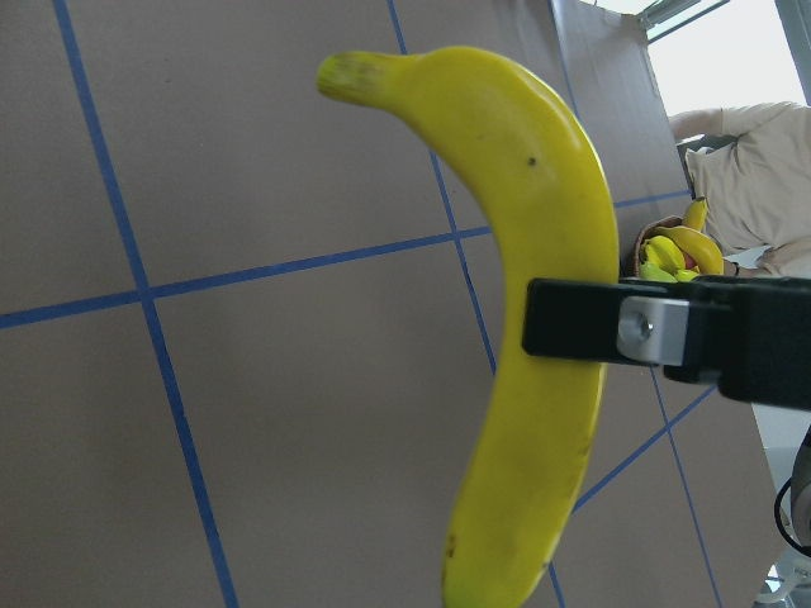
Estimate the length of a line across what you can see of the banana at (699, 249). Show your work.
Physical size ~ 11.9 cm
Endpoints: (672, 227), (723, 269)
Apparent size = sqrt((723 - 672)**2 + (269 - 227)**2) = 66 px
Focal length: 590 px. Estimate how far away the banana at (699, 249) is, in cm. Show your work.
Distance from the camera = focal length * physical size / apparent size = 590 * 11.9 / 66 = 106.4 cm
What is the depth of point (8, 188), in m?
0.429
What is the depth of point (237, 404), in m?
0.513
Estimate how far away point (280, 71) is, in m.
0.613
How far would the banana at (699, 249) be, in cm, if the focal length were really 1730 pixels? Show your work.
Distance from the camera = focal length * physical size / apparent size = 1730 * 11.9 / 66 = 311.9 cm
